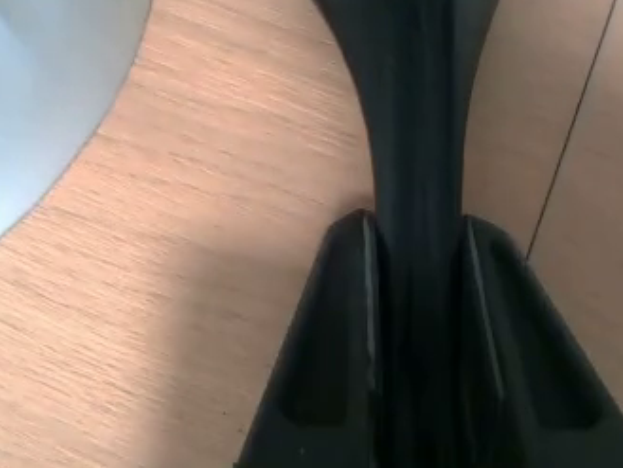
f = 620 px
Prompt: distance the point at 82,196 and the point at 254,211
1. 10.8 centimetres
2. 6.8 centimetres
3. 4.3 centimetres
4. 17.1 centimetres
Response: 3.

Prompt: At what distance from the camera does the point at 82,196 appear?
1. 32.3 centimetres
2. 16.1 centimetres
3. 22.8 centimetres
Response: 2.

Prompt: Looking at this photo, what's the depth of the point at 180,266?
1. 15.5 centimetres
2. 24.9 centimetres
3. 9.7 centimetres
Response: 1.

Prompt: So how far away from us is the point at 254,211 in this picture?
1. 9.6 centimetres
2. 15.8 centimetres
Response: 2.

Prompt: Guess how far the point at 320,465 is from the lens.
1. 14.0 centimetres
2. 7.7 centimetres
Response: 2.

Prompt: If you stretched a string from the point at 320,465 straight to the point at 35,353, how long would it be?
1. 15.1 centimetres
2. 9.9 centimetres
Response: 2.

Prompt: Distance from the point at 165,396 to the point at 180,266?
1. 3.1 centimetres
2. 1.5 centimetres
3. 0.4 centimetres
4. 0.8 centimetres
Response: 1.

